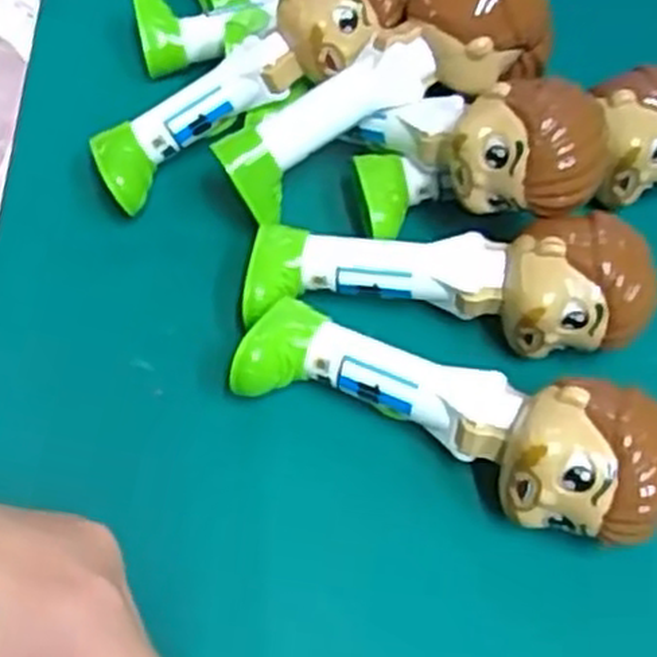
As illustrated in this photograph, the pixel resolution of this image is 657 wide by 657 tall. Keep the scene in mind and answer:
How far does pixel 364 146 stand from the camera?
1.092 feet

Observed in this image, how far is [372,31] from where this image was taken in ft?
1.03

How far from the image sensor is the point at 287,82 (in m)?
0.33

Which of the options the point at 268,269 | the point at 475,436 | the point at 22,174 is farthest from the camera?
the point at 22,174

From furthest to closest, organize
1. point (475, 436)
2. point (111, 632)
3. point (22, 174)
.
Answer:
point (22, 174)
point (475, 436)
point (111, 632)

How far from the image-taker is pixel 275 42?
12.80 inches

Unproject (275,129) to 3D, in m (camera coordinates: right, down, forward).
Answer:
(-0.018, -0.068, 0.313)

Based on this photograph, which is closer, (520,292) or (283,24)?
(520,292)

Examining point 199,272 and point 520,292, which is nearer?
point 520,292

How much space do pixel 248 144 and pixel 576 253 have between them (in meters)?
0.11

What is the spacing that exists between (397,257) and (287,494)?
86 mm

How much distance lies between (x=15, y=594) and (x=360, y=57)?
0.675ft

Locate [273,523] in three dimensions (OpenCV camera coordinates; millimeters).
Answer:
(-19, 65, 310)

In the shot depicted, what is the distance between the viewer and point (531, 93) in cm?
28.4

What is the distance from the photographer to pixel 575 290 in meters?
0.28

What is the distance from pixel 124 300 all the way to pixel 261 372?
0.207 feet

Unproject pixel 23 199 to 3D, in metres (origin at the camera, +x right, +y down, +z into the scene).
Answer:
(-0.115, -0.049, 0.336)

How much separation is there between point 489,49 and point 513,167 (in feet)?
0.15

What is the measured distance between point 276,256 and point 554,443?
0.11m

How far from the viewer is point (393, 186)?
12.65 inches

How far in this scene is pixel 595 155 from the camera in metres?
0.28

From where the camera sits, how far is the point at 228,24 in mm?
351

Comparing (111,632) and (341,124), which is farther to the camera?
(341,124)
